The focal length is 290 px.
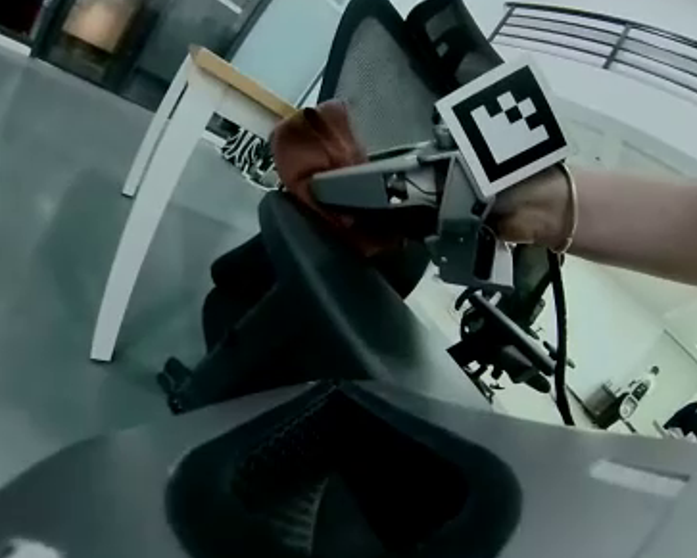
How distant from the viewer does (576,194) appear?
157 millimetres

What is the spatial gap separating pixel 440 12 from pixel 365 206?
45.9cm

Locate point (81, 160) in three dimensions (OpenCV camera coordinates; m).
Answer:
(-1.276, -0.535, 1.000)

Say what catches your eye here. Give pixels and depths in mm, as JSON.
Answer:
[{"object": "white table", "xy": [156, 208], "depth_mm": 425}]

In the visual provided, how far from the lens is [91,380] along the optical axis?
1.751 feet

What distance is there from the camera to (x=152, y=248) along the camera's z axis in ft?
3.243

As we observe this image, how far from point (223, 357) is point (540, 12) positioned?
4.245 meters

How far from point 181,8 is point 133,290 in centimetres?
242.4

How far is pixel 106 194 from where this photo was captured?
3.253ft

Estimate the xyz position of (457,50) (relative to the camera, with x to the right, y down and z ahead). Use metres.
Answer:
(0.225, -0.447, 0.455)

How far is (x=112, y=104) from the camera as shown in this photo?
1.586m

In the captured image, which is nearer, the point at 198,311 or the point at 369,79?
the point at 369,79

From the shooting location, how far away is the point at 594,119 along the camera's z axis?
188.8 centimetres

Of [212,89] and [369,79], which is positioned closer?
[212,89]

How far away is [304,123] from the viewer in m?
0.205

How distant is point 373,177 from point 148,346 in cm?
81.7

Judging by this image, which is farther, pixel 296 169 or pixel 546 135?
pixel 296 169

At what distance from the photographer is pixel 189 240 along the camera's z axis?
1.181 metres
